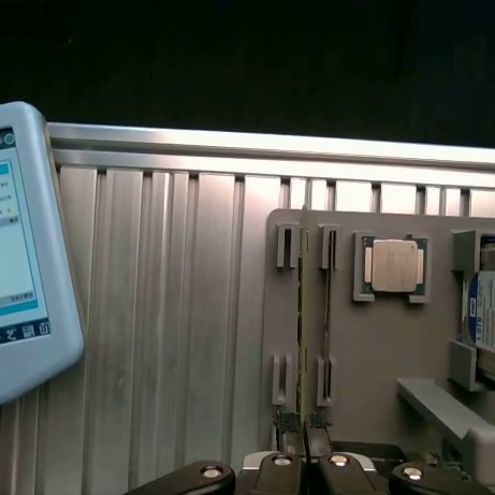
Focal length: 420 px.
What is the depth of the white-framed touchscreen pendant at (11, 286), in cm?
32.2
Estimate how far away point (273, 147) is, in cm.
36.7
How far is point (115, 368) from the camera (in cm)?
36.0
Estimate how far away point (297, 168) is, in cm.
37.1
